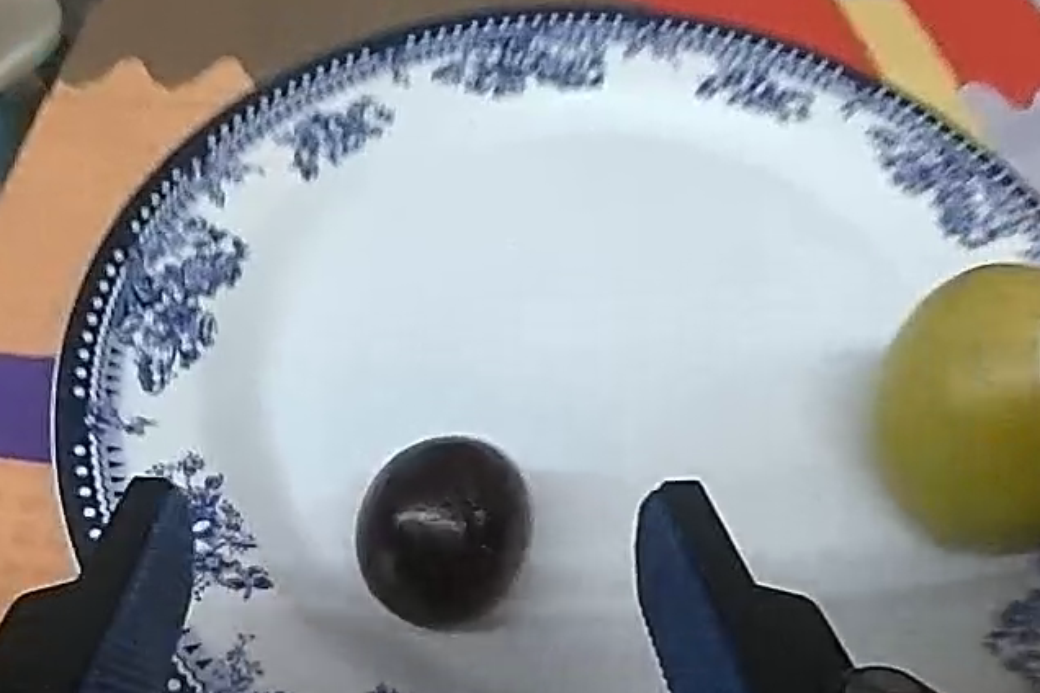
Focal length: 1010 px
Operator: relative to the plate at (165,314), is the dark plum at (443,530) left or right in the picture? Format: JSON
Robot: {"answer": "right"}
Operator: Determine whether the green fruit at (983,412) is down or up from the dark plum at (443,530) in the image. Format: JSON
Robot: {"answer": "up"}
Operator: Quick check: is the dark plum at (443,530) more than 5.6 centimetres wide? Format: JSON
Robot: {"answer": false}
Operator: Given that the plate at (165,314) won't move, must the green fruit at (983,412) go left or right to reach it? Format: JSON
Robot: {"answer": "left"}
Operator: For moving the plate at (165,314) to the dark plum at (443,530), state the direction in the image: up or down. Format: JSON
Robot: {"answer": "down"}
